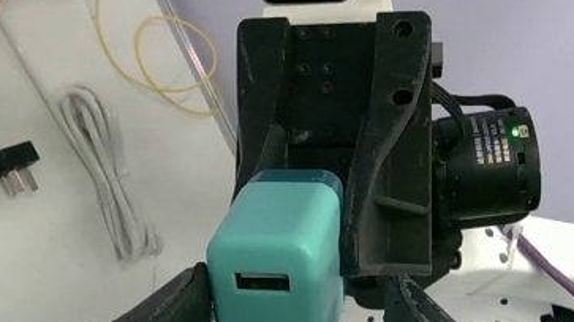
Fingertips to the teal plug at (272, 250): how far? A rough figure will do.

2 centimeters

